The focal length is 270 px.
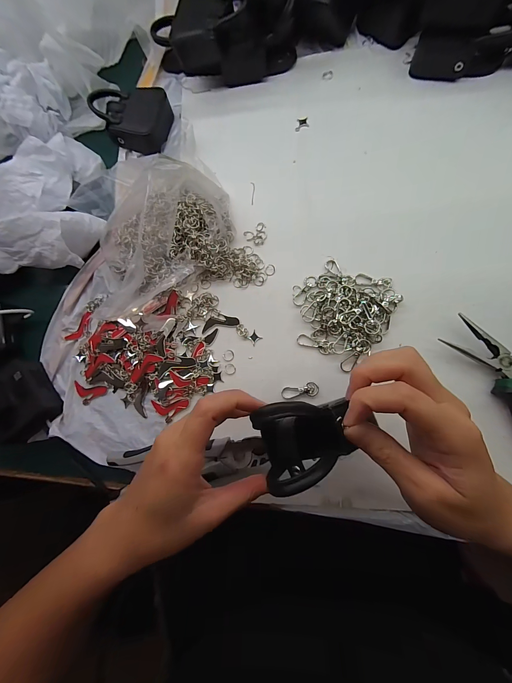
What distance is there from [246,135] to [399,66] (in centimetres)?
20.8

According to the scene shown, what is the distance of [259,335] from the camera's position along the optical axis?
0.310m

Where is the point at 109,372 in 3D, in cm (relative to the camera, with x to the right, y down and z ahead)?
(-17.9, 3.8, 32.8)

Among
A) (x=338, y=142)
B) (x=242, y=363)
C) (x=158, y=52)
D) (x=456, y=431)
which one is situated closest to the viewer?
(x=456, y=431)

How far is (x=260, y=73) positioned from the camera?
0.361 meters

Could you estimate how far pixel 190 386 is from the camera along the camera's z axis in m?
0.306

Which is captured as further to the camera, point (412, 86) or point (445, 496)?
point (412, 86)

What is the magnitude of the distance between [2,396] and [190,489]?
28.3cm

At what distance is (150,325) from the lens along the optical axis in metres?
0.331

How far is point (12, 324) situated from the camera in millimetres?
352

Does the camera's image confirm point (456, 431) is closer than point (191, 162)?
Yes

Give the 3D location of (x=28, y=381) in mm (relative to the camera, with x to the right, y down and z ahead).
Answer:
(-272, 48, 320)

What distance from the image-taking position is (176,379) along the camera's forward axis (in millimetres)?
310

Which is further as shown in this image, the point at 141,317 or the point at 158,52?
the point at 158,52

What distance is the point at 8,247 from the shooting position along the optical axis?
1.075ft

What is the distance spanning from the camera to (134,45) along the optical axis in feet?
1.364

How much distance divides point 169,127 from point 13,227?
0.244 m

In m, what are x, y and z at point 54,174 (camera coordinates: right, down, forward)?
(-0.256, -0.213, 0.341)

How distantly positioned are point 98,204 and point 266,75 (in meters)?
0.286

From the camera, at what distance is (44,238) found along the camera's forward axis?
1.010 ft

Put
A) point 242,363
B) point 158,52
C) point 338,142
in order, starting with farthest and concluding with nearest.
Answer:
point 158,52
point 338,142
point 242,363

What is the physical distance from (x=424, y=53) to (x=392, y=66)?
0.036 m

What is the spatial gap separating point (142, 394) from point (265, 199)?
286 millimetres
